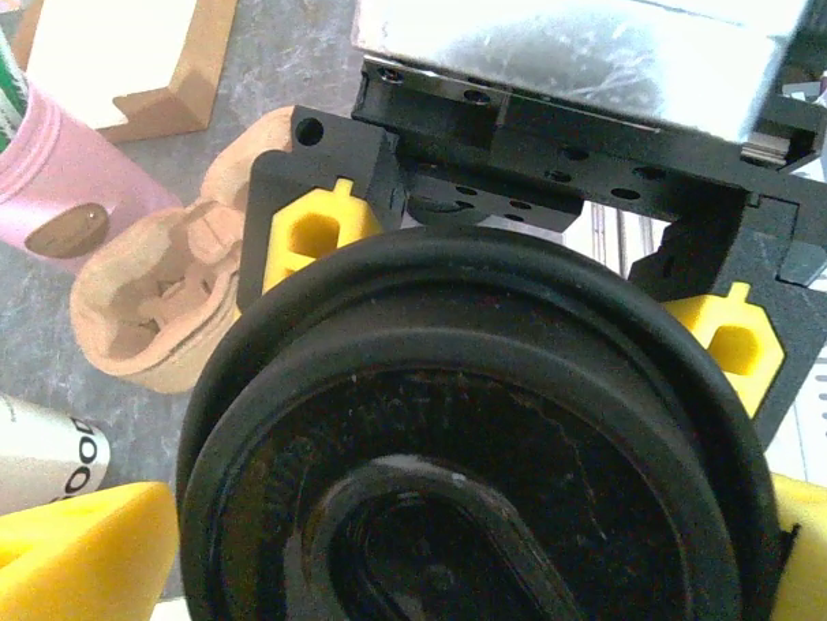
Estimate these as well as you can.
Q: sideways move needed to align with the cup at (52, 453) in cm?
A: left: 25.2 cm
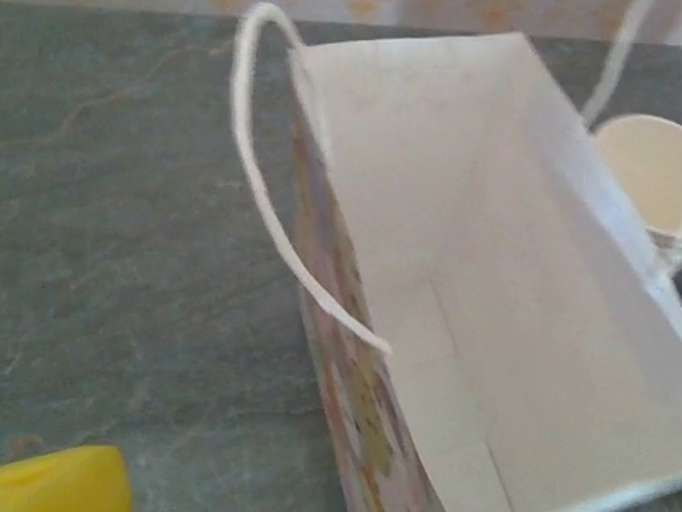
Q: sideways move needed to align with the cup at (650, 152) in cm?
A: right: 13.1 cm
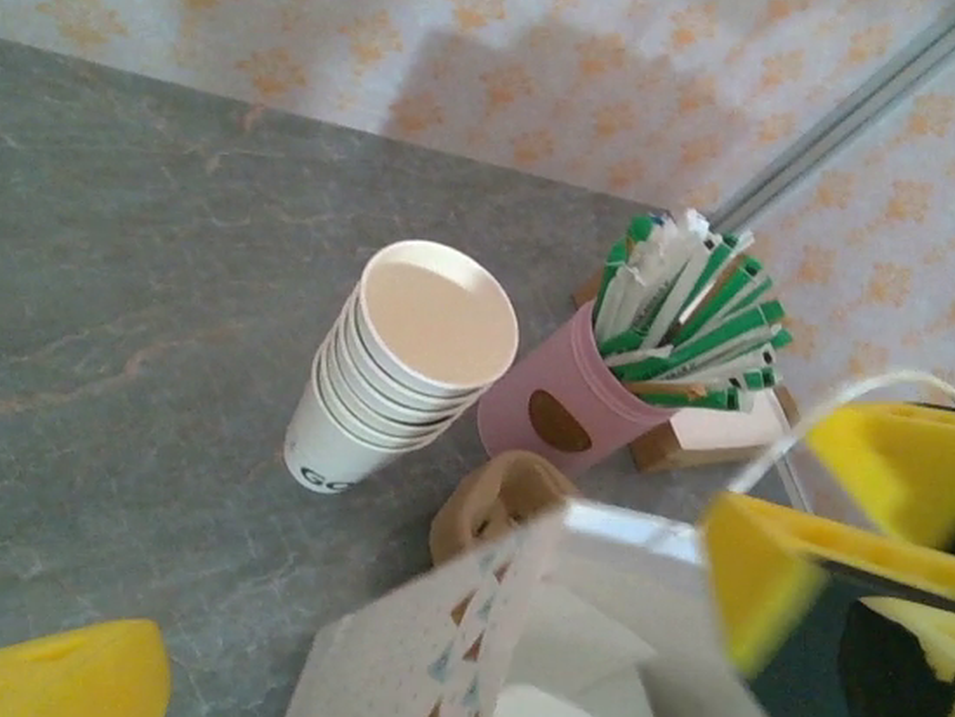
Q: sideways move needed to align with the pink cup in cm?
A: right: 4.3 cm
